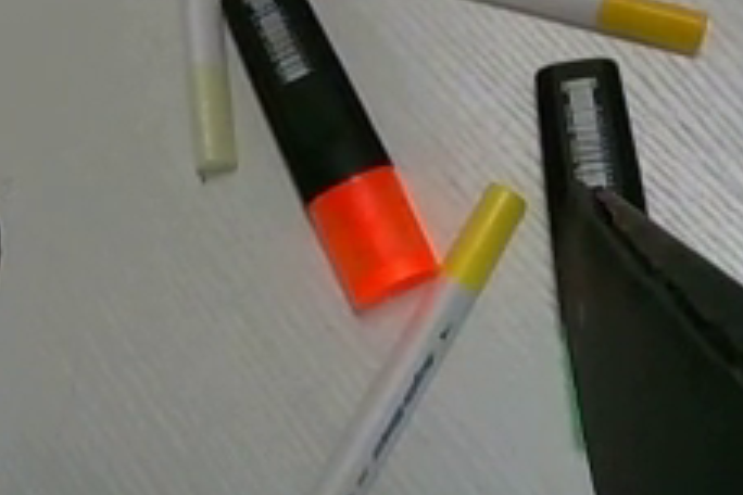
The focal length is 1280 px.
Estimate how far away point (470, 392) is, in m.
0.351
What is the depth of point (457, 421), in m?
0.350
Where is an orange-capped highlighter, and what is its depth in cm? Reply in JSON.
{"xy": [340, 167], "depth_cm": 36.1}
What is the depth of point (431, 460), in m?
0.348
